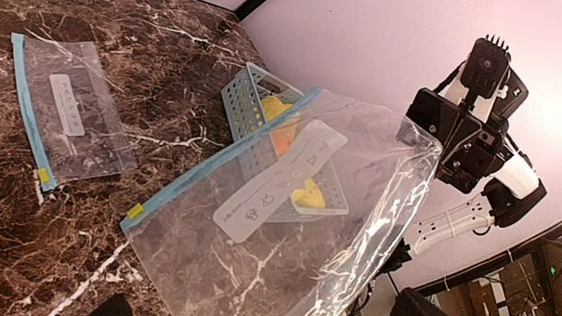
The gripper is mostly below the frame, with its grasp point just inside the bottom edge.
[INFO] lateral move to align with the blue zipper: Left by 25.0 centimetres
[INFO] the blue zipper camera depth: 28.3 centimetres
